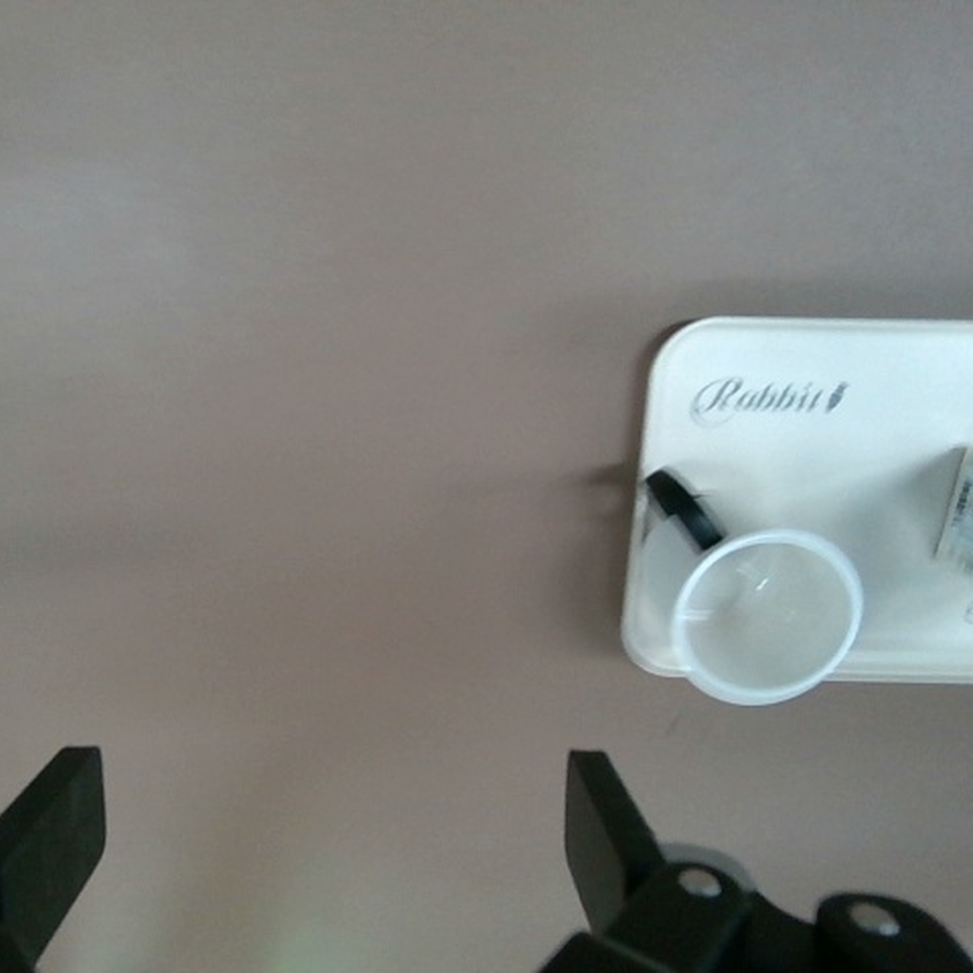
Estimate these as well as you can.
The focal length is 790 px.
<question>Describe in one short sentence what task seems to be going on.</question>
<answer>The robot seems to be handling items on or around a white tray, though the exact task isn't clear.</answer>
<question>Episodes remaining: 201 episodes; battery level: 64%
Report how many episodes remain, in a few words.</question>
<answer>201 episodes</answer>
<question>Work out whether, in its camera frame, the gripper shifts up or down to point straight at the tray at 862,388.</question>
<answer>up</answer>
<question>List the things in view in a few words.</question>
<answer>White tray, clear cup, black object, partly visible labelled item, gripper jaws</answer>
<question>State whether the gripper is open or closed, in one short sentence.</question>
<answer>The gripper is open.</answer>
